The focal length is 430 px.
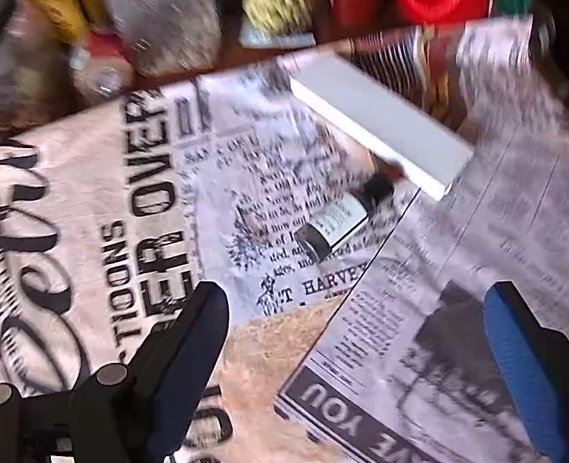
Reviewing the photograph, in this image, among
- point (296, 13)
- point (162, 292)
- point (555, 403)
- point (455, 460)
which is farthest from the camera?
point (296, 13)

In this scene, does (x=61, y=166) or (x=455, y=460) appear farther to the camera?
(x=61, y=166)

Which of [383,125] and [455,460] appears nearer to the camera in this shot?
[455,460]

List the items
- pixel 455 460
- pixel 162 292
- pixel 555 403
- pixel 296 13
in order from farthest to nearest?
pixel 296 13 > pixel 162 292 > pixel 455 460 > pixel 555 403

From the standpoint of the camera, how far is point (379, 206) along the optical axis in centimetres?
31.2

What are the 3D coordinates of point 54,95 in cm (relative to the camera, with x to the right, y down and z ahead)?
(-21.6, -11.5, 34.0)

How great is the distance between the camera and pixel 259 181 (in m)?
0.327

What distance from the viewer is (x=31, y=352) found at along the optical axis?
28.7 centimetres

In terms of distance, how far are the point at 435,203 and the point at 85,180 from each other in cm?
28.7

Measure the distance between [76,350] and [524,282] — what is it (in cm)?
33.5

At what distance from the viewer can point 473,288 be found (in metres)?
0.282

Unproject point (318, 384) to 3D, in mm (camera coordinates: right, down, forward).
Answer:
(19, 100, 269)

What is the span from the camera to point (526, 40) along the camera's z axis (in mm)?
338

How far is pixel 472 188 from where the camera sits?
1.022 feet

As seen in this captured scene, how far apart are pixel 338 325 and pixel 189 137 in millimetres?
192

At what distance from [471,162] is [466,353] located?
154mm

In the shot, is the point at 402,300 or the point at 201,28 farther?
the point at 201,28

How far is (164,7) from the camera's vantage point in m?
0.311

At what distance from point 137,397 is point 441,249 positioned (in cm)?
26.0

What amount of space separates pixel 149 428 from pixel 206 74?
0.353 metres

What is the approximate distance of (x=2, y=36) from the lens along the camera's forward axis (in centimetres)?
24.8

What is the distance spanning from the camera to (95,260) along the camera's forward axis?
12.26 inches

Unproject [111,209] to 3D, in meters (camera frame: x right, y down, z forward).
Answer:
(-0.140, -0.014, 0.326)
